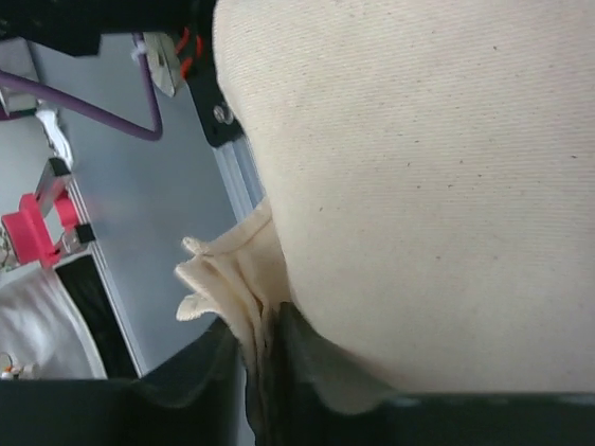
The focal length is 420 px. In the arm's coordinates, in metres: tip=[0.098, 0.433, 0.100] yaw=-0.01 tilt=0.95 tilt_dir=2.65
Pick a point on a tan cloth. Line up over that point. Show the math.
Tan cloth: pixel (419, 131)
Spot straight below the gripper: (403, 244)
Error right in the picture ≈ 0.042 m
Error up in the picture ≈ 0.066 m
Picture right, in the arm's axes = (cos(yaw), sin(yaw)) = (cos(-0.01), sin(-0.01)) = (1.000, -0.010)
Picture up, in the arm's axes = (-sin(yaw), cos(yaw)) = (0.010, 1.000)
Move = error right * picture right + error up * picture up = 0.042 * (1.000, -0.010) + 0.066 * (0.010, 1.000) = (0.043, 0.066) m
Goal = tip + move = (0.098, 0.433) + (0.043, 0.066) = (0.141, 0.499) m
Length of the move = sqrt(0.043^2 + 0.066^2) = 0.079 m
Lined up to begin with (within 0.02 m)? 0.079 >= 0.02, so no
